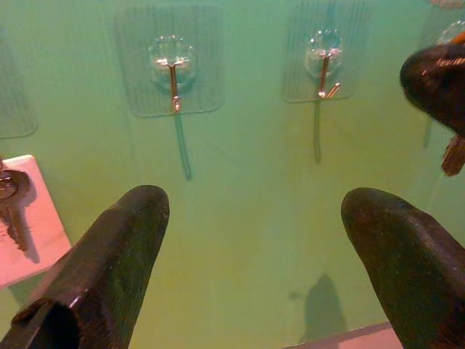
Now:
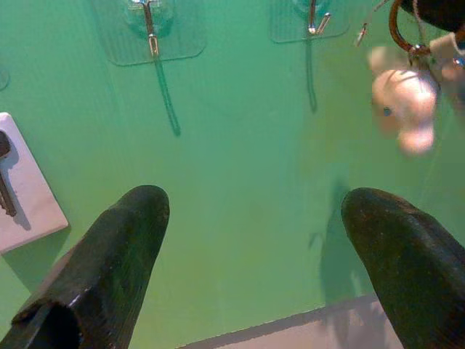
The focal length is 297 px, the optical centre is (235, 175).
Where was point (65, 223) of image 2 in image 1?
hidden
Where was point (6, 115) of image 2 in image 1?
[30, 157]
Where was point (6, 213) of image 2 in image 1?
[19, 248]
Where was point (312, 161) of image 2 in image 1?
[312, 206]
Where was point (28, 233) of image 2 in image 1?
[37, 265]
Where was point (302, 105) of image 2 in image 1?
[307, 157]
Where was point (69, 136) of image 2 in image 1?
[86, 177]
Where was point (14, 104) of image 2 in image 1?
[39, 147]
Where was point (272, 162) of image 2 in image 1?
[275, 207]
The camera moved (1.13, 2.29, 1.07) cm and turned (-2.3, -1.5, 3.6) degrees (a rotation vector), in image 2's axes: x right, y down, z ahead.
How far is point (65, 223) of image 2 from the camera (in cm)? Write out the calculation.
Same point in image 1: hidden, so can't triangulate
Estimated depth ≈ 19.8 cm
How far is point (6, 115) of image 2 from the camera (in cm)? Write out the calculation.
Same point in image 1: (30, 157)
Lens distortion: small
Corrected for the turn = (30, 157) rotated by (2.3, 1.5, -3.6) degrees = (40, 158)
Disparity in y = 158 - 115 = 43 px
Pixels from centre = 158 - 175 = -17 px
Depth = (focal length × move down - pixels from centre × move ahead) / disparity = (297 × 2.29 - (-17) × 1.07) / 43 = (680.13 - (-18.19)) / 43 = 698.32 / 43 = 16.2 cm
